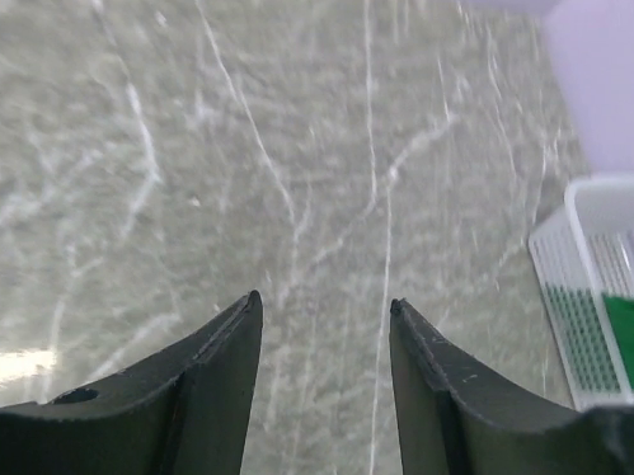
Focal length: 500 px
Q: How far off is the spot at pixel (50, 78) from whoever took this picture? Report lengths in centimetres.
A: 45.4 cm
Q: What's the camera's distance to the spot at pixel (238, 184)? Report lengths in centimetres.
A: 49.5 cm
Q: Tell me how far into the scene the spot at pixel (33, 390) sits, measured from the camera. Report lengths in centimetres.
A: 37.6 cm
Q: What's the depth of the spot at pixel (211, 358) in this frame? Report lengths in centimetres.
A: 9.6 cm
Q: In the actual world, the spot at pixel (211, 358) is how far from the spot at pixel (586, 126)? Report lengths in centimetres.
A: 83.4 cm
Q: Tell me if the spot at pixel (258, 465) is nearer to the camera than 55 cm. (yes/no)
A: yes
